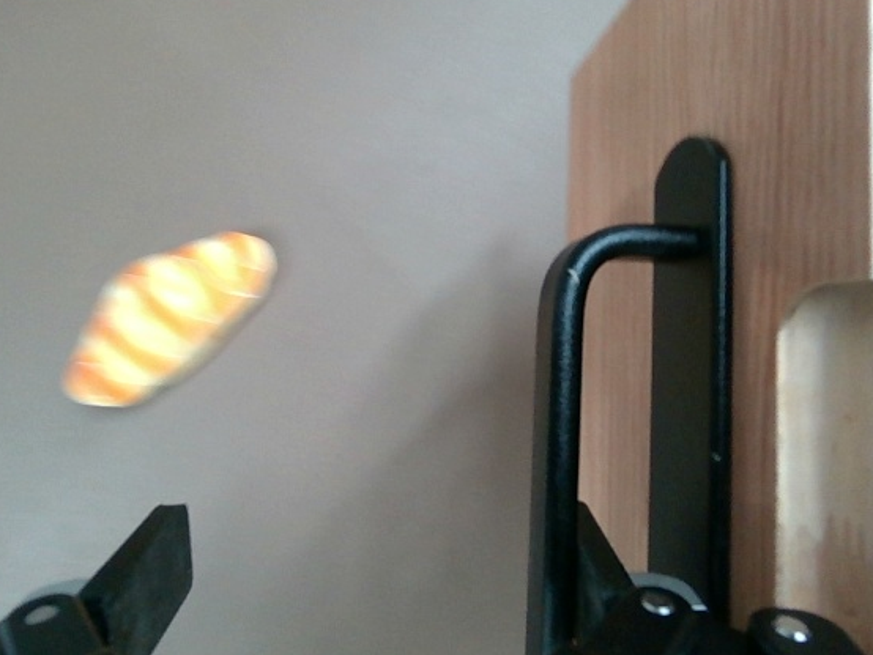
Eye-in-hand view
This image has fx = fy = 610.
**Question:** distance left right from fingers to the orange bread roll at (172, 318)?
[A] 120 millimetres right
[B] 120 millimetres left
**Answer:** B

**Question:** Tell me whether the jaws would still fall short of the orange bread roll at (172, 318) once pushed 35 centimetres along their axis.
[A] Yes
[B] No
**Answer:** B

